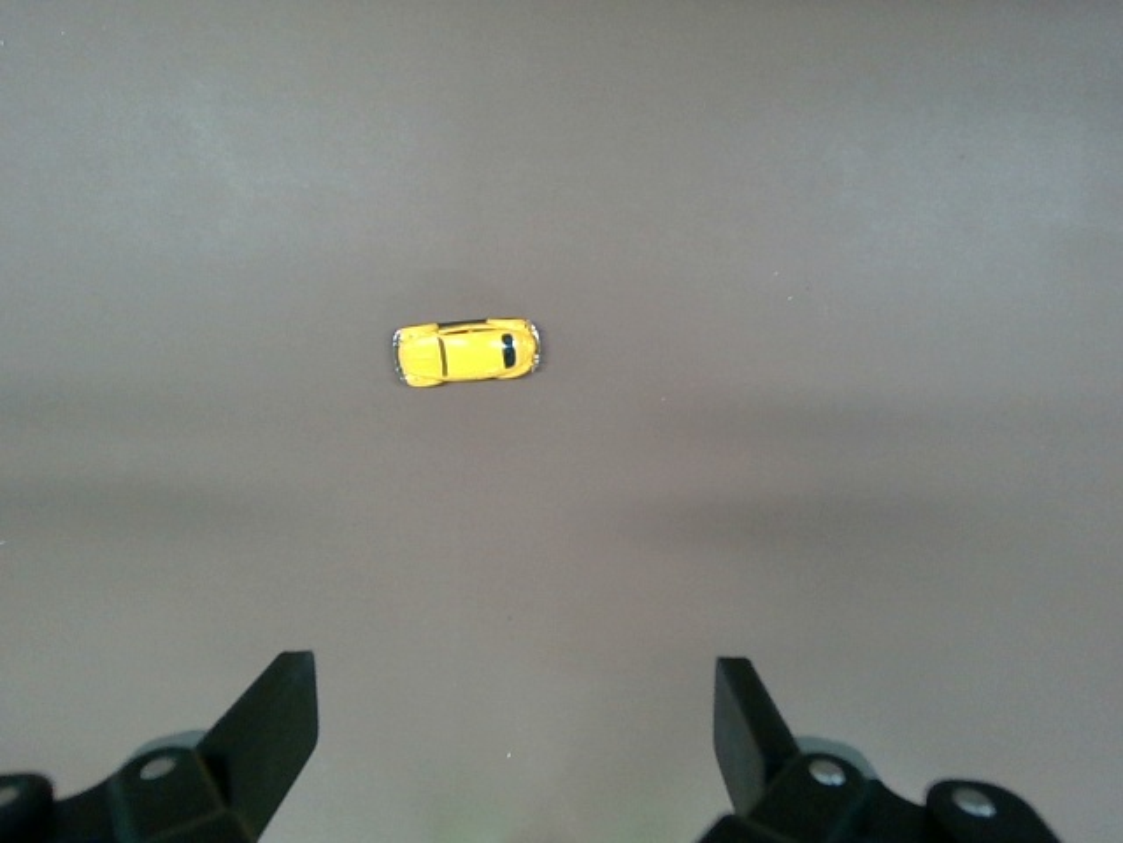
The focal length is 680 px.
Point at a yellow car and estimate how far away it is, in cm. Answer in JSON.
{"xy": [488, 350], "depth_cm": 50.2}
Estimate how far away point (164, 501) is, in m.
0.56
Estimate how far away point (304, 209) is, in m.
0.51
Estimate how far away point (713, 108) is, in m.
0.50
